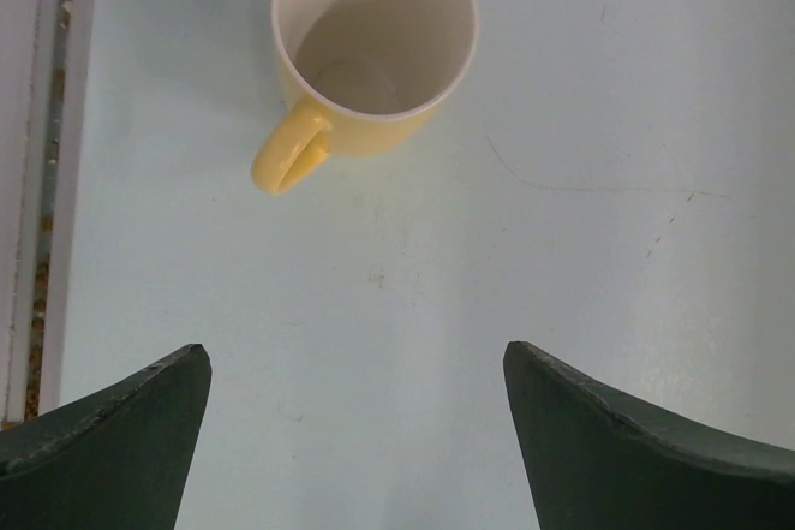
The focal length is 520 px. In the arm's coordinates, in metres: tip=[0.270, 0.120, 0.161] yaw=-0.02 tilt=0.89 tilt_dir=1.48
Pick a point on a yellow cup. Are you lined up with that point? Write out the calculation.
Yellow cup: pixel (372, 54)
Going straight down, the gripper lands at: (333, 327)
Offset right in the image ≈ 0.021 m
Offset up in the image ≈ 0.152 m
Image right, in the arm's axes = (cos(yaw), sin(yaw)) = (cos(-0.02), sin(-0.02)) = (1.000, -0.020)
Image up, in the arm's axes = (-sin(yaw), cos(yaw)) = (0.020, 1.000)
Move = offset right * image right + offset up * image up = 0.021 * (1.000, -0.020) + 0.152 * (0.020, 1.000) = (0.024, 0.152) m
New position = tip + move = (0.270, 0.120) + (0.024, 0.152) = (0.294, 0.272) m
Length of the move = sqrt(0.024^2 + 0.152^2) = 0.154 m
Lined up (within 0.02 m)? 0.154 >= 0.02, so no
